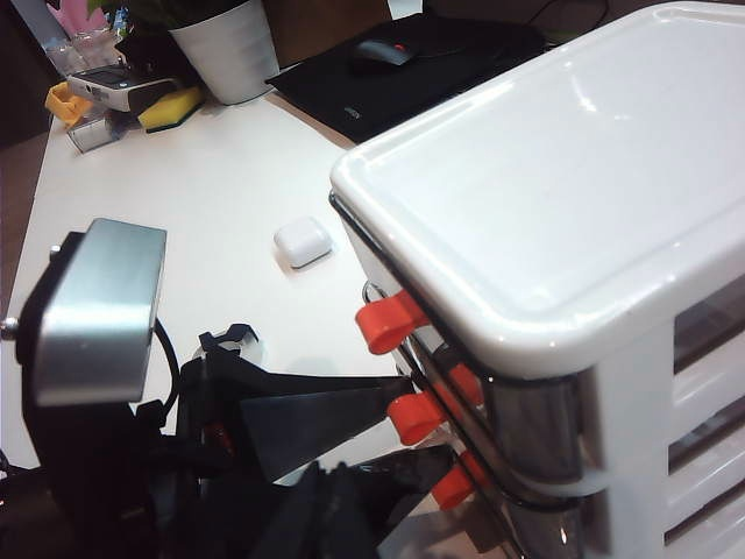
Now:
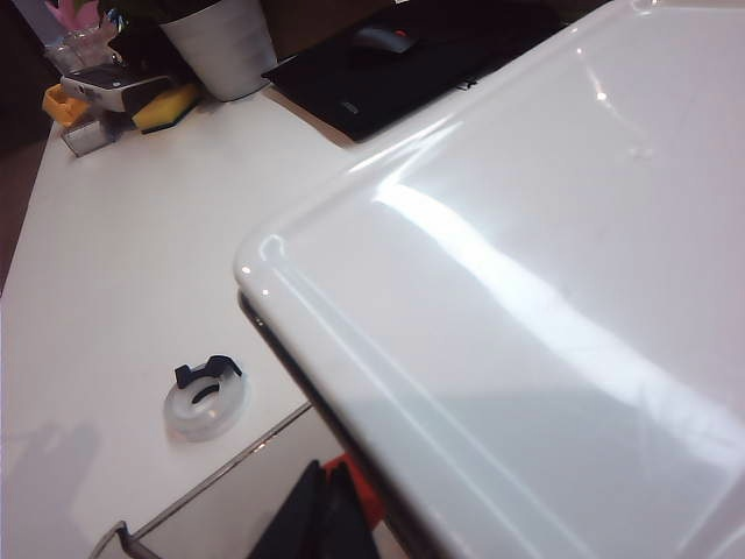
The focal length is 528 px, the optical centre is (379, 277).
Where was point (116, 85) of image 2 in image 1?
[123, 86]
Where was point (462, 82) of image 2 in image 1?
[454, 92]
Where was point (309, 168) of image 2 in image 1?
[313, 166]
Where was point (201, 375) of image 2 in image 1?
[224, 340]
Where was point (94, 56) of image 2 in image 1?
[96, 58]
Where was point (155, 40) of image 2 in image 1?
[161, 44]
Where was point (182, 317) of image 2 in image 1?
[198, 294]
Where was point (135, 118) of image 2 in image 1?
[141, 117]
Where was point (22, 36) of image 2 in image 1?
[18, 36]
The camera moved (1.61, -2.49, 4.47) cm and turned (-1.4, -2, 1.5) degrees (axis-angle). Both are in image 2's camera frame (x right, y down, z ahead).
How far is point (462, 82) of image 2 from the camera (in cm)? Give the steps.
Same point in image 1: (454, 92)
Lens distortion: small
Corrected for the turn = (454, 92) rotated by (1.4, 2, -1.5) degrees = (469, 74)
Disparity in y = 74 − 82 = -8 px, too small to triangulate
Depth ≈ 58.2 cm
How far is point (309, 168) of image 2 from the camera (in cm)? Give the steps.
Same point in image 1: (313, 166)
Lens distortion: small
Corrected for the turn = (313, 166) rotated by (1.4, 2, -1.5) degrees = (328, 154)
Disparity in x = 328 − 309 = 19 px
Pixels from centre = 328 − 379 = -51 px
Depth = (focal length × move right − pixels from centre × move ahead) / disparity = (528 × 1.61 − (-51) × 4.47) / 19 = (850.08 − (-227.97)) / 19 = 1078.05 / 19 = 56.7 cm
